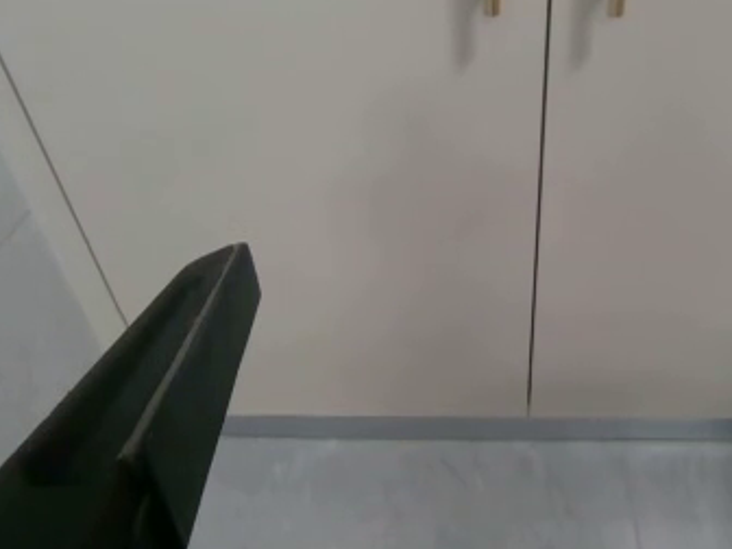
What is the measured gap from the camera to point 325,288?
70.7 cm

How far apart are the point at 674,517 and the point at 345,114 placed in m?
0.598

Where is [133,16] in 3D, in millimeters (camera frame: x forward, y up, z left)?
(551, 188, 166)

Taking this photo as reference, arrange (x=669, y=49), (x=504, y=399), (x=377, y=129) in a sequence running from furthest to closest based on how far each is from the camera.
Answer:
(x=504, y=399), (x=377, y=129), (x=669, y=49)

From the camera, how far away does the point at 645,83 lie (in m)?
0.520

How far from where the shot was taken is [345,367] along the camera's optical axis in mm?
780

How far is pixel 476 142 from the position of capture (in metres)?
0.578

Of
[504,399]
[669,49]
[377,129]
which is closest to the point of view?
[669,49]

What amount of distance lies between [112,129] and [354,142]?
0.198 metres

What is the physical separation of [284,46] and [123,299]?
334 millimetres

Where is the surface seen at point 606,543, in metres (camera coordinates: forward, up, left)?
(0.781, -0.311, -0.278)

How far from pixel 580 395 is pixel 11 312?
0.563 metres

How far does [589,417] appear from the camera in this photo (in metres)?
0.795

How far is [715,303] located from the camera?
2.139 feet

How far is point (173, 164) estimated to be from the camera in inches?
24.94

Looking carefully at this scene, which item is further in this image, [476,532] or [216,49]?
[476,532]

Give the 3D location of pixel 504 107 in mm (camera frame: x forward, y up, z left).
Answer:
(554, 131, -110)

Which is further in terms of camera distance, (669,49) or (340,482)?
(340,482)

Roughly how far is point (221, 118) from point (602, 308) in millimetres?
389

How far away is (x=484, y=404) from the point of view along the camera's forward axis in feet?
2.614

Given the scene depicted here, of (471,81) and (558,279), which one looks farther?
(558,279)

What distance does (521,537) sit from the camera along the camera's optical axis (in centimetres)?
80.3

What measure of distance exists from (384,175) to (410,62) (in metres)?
0.106
